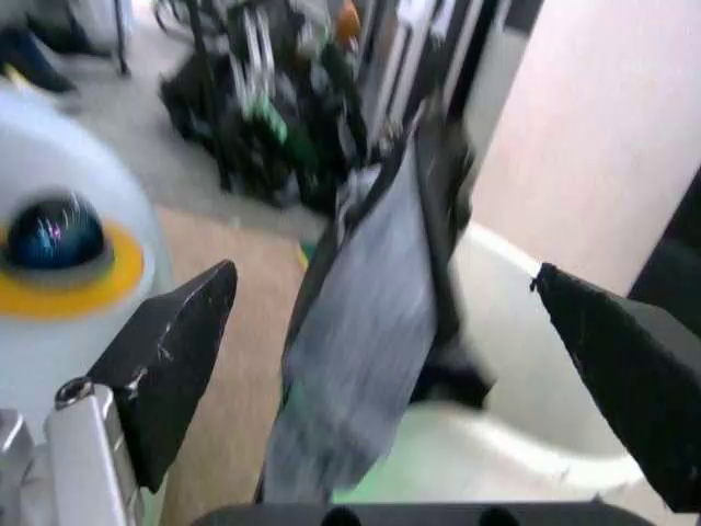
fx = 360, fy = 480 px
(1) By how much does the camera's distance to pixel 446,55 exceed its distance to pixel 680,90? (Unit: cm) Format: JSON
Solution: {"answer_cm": 69.3}
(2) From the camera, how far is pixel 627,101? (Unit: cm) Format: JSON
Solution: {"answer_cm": 54.0}
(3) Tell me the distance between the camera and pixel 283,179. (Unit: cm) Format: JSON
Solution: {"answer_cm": 97.2}
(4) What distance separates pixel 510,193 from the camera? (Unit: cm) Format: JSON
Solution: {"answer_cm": 75.9}
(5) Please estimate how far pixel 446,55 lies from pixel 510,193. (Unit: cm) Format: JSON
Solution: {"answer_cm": 57.4}
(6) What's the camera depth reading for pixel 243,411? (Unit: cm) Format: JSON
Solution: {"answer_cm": 49.0}
